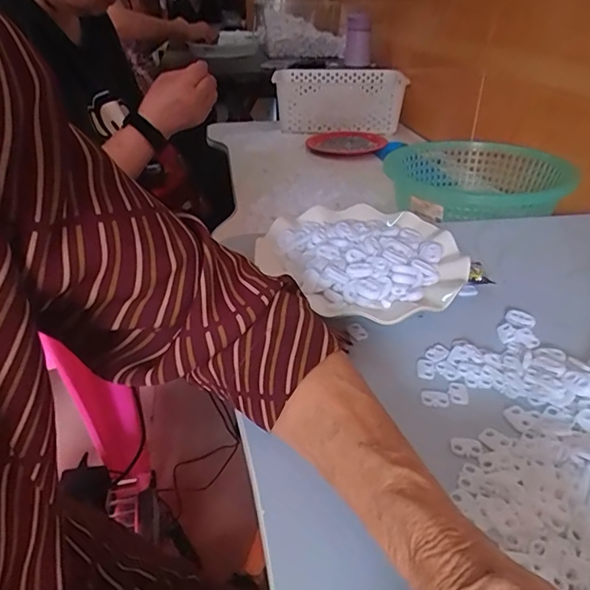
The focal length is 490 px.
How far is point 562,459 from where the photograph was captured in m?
0.275

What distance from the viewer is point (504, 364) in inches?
13.75

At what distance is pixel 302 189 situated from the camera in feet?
2.582

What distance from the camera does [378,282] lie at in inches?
15.78

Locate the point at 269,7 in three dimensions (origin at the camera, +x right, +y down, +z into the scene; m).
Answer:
(-0.085, -0.962, 1.645)

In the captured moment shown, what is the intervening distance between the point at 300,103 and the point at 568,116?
0.662 m

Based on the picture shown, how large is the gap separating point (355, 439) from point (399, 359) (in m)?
0.137

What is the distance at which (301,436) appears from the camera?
0.869 feet

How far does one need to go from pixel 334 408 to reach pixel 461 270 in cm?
22.5

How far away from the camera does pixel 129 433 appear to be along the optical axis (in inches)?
37.58

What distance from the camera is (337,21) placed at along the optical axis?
2002 mm

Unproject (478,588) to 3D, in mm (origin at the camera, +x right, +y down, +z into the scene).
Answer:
(64, 102, 170)

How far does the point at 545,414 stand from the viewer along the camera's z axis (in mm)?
312

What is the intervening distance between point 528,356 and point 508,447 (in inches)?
3.46

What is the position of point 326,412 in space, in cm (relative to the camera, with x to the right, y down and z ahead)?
(1.6, 6.0, 25.1)

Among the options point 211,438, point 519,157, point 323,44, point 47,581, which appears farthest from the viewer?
point 323,44

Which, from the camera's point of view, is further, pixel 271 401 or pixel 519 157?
pixel 519 157

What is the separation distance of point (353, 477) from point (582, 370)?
7.84 inches

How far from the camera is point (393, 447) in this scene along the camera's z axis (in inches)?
9.08

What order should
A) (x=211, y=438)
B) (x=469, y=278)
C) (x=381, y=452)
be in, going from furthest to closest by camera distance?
(x=211, y=438) → (x=469, y=278) → (x=381, y=452)

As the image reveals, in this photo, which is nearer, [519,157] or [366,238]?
[366,238]

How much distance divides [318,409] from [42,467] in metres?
0.139
